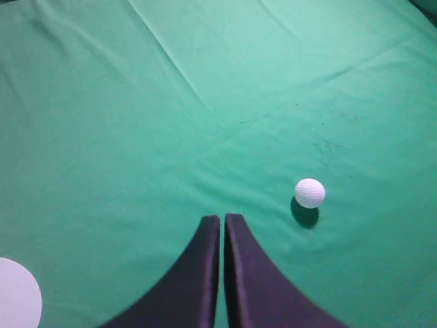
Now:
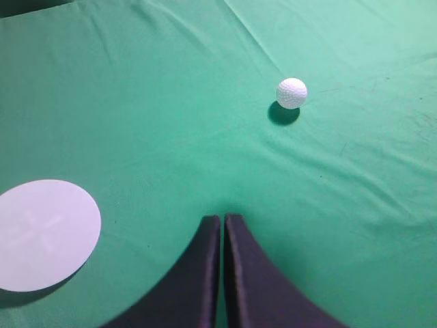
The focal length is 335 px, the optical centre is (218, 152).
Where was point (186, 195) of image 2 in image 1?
[123, 251]
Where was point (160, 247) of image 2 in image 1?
[105, 310]
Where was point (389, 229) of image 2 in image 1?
[298, 255]
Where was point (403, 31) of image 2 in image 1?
[309, 49]
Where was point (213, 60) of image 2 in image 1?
[134, 92]
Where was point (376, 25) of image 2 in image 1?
[286, 43]
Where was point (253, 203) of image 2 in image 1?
hidden
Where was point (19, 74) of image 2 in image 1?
out of view
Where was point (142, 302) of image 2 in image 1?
on the gripper
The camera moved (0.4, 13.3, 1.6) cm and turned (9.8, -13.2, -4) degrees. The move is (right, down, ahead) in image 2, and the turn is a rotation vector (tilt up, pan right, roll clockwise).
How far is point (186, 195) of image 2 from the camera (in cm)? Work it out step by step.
Same point in image 1: (123, 251)
Lens distortion: small
With the camera's turn undone = (123, 251) rotated by (-9.8, 13.2, 4) degrees = (190, 307)
Parallax in y = 307 - 195 = 112 px
Pixels from centre = 307 - 152 = 155 px
Depth = (focal length * move down - pixels from centre * move ahead) / parallax = (335 * 13.3 - 155 * 1.6) / 112 = (4455.5 - 248) / 112 = 4207.5 / 112 = 37.6 cm
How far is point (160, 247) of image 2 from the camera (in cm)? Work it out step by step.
Same point in image 1: (105, 310)
Lens distortion: small
With the camera's turn undone = (105, 310) rotated by (-9.8, 13.2, 4) degrees = (166, 369)
Parallax in y = 369 - 247 = 122 px
Pixels from centre = 369 - 152 = 217 px
Depth = (focal length * move down - pixels from centre * move ahead) / parallax = (335 * 13.3 - 217 * 1.6) / 122 = (4455.5 - 347.2) / 122 = 4108.3 / 122 = 33.7 cm
